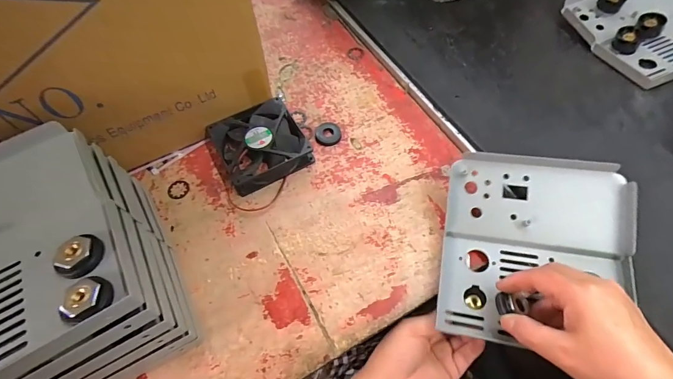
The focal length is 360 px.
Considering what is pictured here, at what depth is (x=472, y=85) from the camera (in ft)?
1.480

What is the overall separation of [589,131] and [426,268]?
245 millimetres

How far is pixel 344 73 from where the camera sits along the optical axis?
0.485 m

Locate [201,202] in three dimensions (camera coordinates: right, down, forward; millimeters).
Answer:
(-143, 14, 385)

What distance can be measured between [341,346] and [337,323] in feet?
0.065

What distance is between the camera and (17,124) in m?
0.306

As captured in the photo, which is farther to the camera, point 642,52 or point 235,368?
point 642,52

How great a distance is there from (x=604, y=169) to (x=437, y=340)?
22.6 centimetres

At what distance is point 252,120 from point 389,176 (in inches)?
6.81

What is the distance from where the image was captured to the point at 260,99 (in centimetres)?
41.4

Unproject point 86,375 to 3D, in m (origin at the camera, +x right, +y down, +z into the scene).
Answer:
(-0.166, 0.123, 0.243)

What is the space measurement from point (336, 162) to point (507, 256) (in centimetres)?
20.0

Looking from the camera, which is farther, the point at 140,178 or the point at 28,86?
the point at 140,178

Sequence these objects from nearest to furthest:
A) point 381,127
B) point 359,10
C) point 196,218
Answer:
point 196,218, point 381,127, point 359,10

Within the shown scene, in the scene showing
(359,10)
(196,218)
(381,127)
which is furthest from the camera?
(359,10)

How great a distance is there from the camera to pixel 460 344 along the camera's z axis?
1.133ft

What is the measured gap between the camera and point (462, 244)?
0.348 meters

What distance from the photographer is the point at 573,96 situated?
0.435m

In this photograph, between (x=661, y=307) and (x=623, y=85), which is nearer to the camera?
(x=661, y=307)

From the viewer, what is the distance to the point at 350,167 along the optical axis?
40.7 cm

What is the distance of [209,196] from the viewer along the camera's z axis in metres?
0.390

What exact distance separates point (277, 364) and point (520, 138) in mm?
340

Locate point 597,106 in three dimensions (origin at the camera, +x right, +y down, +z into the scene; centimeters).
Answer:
(30.6, -9.7, 42.0)
